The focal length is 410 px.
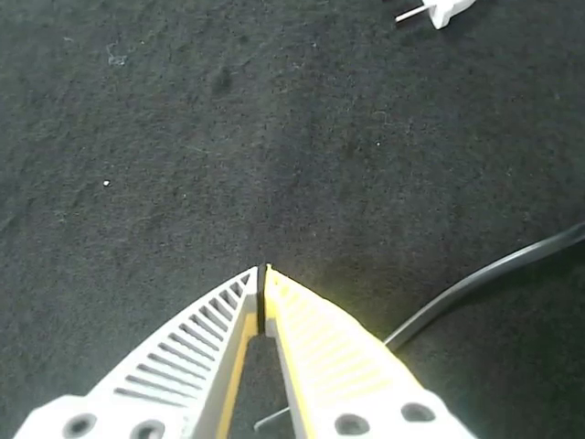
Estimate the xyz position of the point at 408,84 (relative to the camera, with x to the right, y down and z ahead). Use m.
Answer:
(0.046, -0.047, 0.153)

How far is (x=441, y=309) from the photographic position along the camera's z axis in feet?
0.455

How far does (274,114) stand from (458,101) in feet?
0.219

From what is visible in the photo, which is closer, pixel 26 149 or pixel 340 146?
pixel 340 146

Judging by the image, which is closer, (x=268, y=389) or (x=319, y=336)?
(x=319, y=336)

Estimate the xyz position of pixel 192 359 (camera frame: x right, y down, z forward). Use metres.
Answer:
(-0.019, 0.031, 0.089)

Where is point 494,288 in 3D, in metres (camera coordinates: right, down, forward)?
(0.069, 0.024, 0.136)

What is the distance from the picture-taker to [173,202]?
0.165m

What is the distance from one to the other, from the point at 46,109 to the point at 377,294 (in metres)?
0.161

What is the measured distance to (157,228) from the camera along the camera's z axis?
165 mm

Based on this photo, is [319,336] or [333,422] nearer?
[333,422]

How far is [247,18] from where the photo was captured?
17.1 centimetres

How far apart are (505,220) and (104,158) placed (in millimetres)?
155

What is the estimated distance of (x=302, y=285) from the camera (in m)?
0.150

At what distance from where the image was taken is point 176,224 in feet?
0.536

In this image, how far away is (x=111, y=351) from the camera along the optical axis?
16.1cm

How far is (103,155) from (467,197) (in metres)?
0.143

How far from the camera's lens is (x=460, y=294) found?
138 mm

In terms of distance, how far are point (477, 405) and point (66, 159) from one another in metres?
0.182

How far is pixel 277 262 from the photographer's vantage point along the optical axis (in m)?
0.152

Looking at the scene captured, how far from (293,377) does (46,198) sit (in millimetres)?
143

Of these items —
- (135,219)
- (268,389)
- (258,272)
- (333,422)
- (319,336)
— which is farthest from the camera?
(135,219)

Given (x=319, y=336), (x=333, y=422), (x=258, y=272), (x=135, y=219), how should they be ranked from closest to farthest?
(x=333, y=422)
(x=319, y=336)
(x=258, y=272)
(x=135, y=219)
